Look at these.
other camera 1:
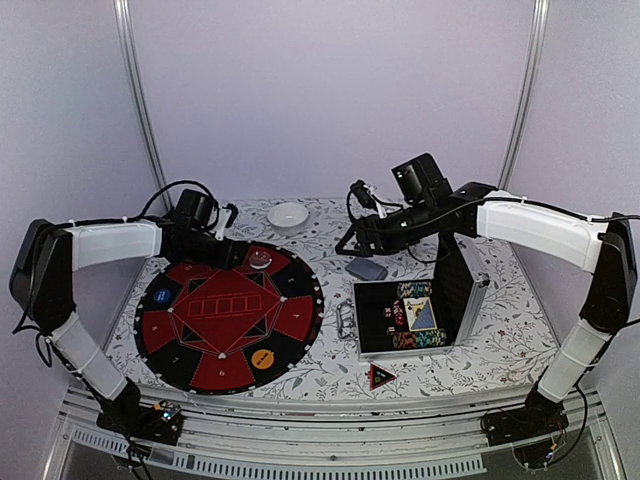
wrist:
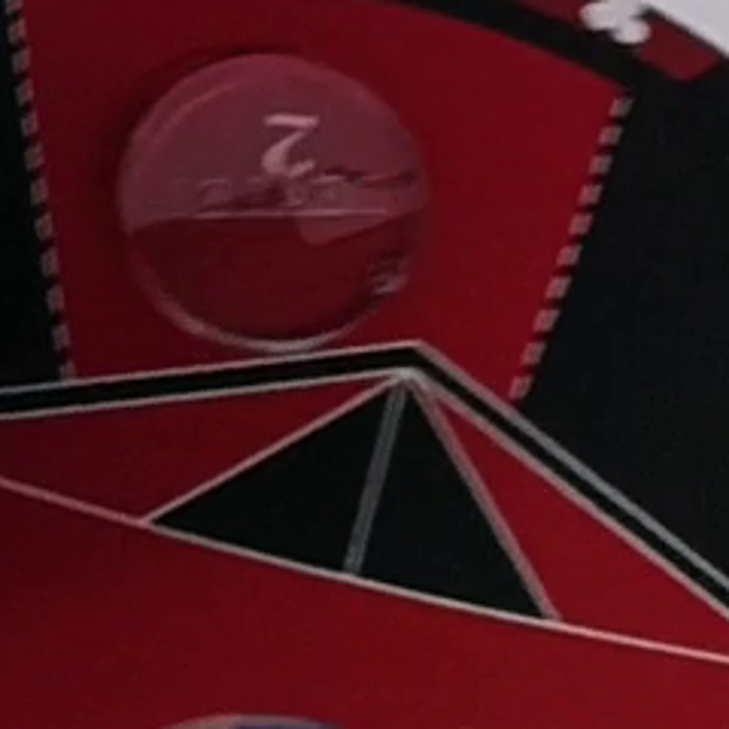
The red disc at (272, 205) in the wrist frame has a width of 0.061m.
